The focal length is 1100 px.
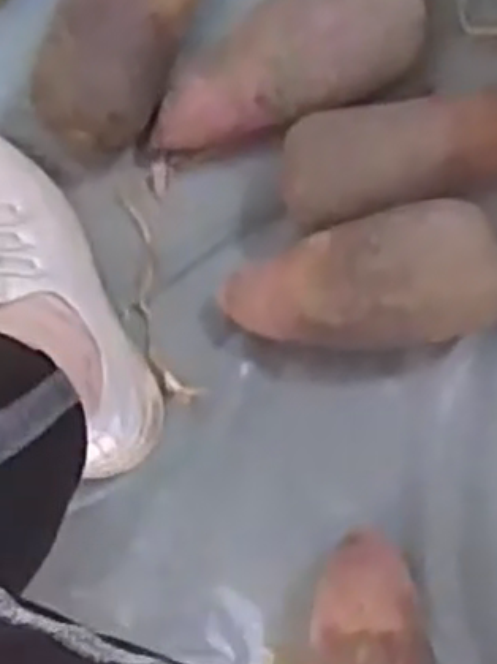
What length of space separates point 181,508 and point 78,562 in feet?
0.25

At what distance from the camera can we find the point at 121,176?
27.48 inches

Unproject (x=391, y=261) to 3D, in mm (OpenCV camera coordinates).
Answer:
(78, -38, 611)

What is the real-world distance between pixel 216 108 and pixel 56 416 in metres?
0.27

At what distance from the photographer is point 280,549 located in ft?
2.20

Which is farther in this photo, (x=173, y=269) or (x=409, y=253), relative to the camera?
(x=173, y=269)

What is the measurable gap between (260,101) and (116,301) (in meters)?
0.15

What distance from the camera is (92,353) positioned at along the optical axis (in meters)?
0.60

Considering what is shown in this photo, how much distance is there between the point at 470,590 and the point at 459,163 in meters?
0.25

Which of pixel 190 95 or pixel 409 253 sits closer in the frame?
pixel 409 253

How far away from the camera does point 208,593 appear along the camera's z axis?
0.67 metres

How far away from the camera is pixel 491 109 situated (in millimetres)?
653

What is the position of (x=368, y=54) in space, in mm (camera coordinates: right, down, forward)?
(68, -159, 655)

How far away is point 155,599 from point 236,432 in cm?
11.7

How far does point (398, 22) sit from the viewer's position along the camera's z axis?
659 millimetres

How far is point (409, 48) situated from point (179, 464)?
0.929 ft

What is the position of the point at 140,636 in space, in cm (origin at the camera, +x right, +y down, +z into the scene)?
(-6.8, 19.1, 67.4)

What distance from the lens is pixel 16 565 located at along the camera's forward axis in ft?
1.41

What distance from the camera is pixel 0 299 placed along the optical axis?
599mm

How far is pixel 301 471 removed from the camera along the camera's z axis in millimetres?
677
